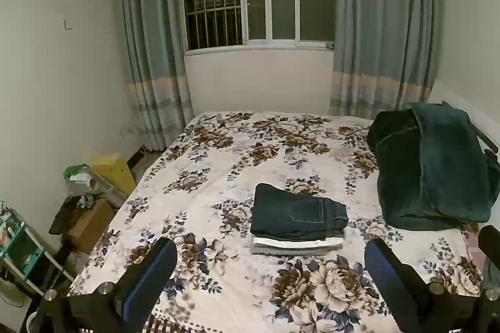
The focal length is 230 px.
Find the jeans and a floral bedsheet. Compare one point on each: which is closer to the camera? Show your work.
Jeans: pixel (282, 215), depth ≈ 78.0 cm
Floral bedsheet: pixel (253, 328), depth ≈ 57.1 cm
Compare the depths: 57.1 < 78.0
Answer: floral bedsheet
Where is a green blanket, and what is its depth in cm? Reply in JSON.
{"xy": [436, 182], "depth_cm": 78.5}
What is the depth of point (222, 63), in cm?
189.0
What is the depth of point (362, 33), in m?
1.424
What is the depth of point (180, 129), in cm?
212.2
